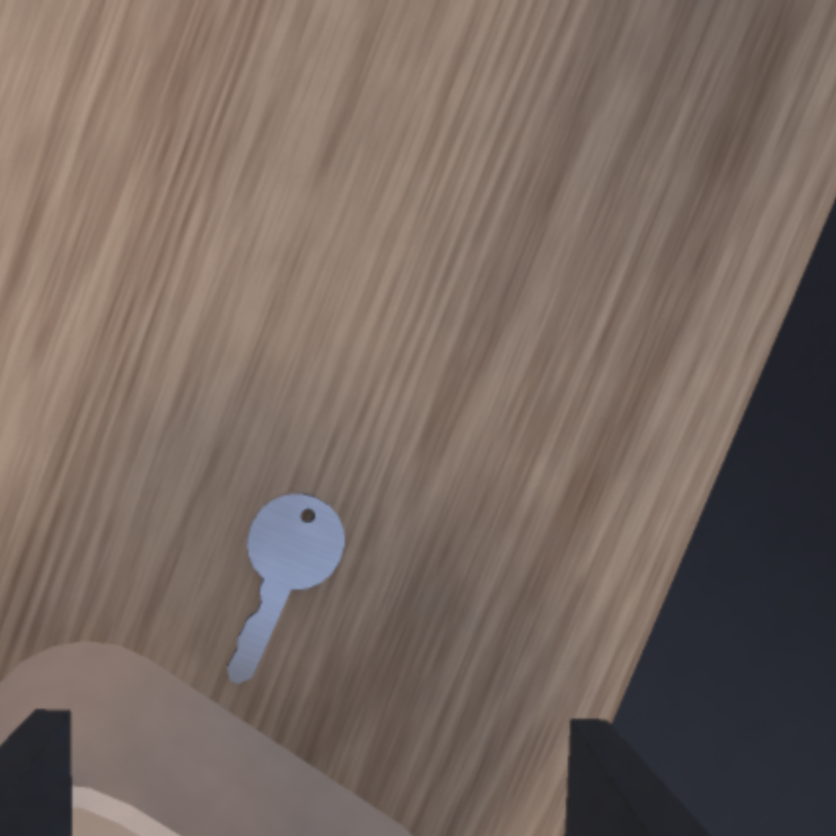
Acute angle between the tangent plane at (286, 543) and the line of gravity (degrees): 90
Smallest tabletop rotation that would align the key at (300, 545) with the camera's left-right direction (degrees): 74
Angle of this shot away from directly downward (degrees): 14
